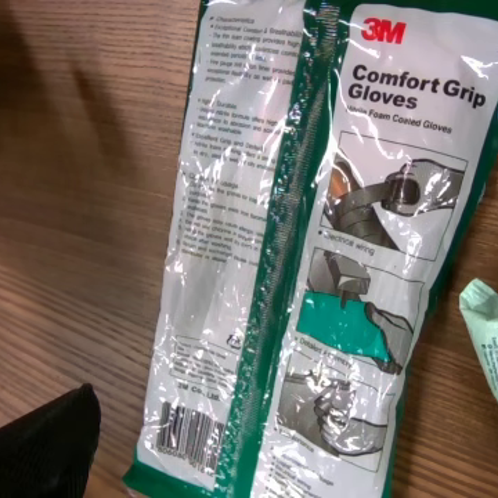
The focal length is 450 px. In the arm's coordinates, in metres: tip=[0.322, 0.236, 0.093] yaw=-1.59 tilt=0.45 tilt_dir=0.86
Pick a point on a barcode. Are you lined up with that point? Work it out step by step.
Barcode: at (184, 446)
Spot straight below the gripper: (393, 308)
Gap right in the picture ≈ -0.106 m
Gap up in the picture ≈ -0.087 m
Picture right, in the arm's axes = (cos(yaw), sin(yaw)) = (cos(-1.59), sin(-1.59)) = (-0.019, -1.000)
Picture up, in the arm's axes = (-sin(yaw), cos(yaw)) = (1.000, -0.019)
Move = gap right · picture right + gap up · picture up = -0.106 · (-0.019, -1.000) + (-0.087) · (1.000, -0.019) = (-0.085, 0.108) m
Target = tip + move = (0.322, 0.236) + (-0.085, 0.108) = (0.237, 0.344) m
Length of the move = √((-0.085)² + 0.108²) = 0.137 m
Lined up (within 0.02 m)? 0.137 ≥ 0.02, so no
